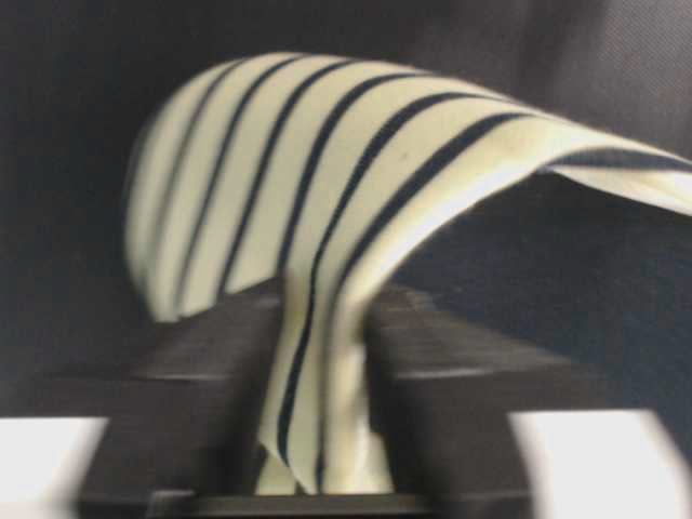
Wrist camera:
### depth of the spot at (x=310, y=40)
A: 333 mm B: 232 mm C: 162 mm
B: 232 mm

### Find the distance between the spot at (x=540, y=34) and the camera.
A: 402 mm B: 224 mm
B: 224 mm

### How far back from the lens is the spot at (x=209, y=36)?
A: 234 mm B: 478 mm
A: 234 mm

### Is the spot at (x=516, y=81) less than 130 mm away from where the picture was taken?
A: Yes B: No
B: No

